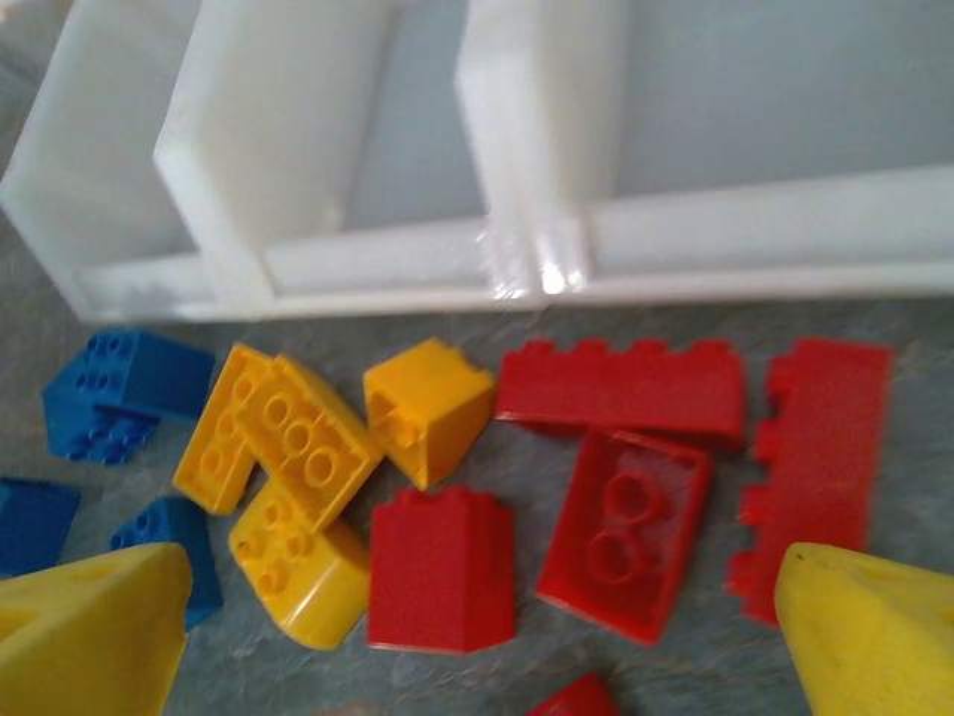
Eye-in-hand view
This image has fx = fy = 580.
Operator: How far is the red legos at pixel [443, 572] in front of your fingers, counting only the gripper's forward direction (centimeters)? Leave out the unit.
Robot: 4.7
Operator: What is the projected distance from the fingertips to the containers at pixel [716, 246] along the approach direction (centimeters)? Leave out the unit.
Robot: 7.3
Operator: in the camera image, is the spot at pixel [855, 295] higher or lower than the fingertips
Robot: higher
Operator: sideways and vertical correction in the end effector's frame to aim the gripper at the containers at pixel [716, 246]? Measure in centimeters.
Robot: 5.8 right; 3.3 up
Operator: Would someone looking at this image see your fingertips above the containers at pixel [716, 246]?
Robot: no
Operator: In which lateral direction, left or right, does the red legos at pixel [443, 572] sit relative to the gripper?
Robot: left
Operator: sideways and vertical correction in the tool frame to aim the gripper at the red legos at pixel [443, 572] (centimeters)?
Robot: 1.1 left; 5.0 down
